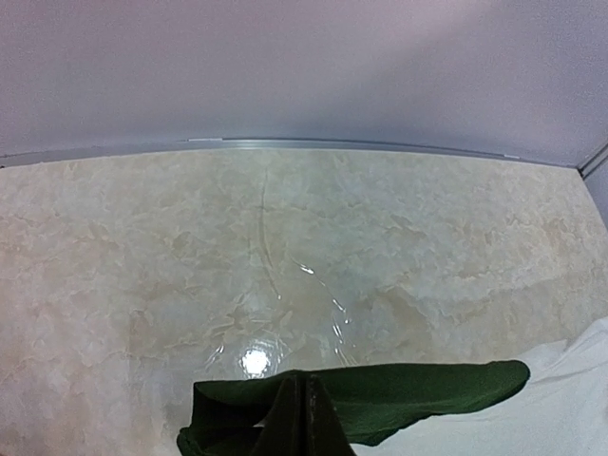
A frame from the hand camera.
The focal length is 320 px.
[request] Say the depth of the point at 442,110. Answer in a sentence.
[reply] The point at 442,110 appears at a camera distance of 0.40 m.
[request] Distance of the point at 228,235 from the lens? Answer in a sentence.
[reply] From the look of it, the point at 228,235 is 0.33 m from the camera.
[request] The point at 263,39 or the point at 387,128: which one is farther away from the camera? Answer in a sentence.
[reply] Of the point at 263,39 and the point at 387,128, the camera is farther from the point at 387,128.
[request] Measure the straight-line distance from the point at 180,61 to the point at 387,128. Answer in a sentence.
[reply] The 3D distance between the point at 180,61 and the point at 387,128 comes to 0.28 m.
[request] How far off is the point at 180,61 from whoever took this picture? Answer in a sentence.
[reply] From the look of it, the point at 180,61 is 0.29 m from the camera.
